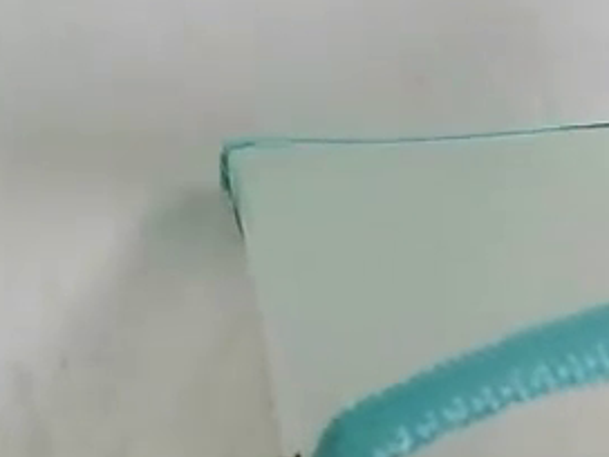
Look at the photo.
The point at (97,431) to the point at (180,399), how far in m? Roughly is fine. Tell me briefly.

About 0.03 meters, straight-line.

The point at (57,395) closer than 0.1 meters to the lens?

No.

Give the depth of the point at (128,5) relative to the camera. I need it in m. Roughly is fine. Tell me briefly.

About 0.35 meters.

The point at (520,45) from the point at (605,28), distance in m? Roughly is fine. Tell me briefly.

Best guess: 0.03 meters.

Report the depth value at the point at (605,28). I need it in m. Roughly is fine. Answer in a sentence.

The camera is 0.37 meters from the point at (605,28).

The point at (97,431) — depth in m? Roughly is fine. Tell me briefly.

Around 0.31 meters.

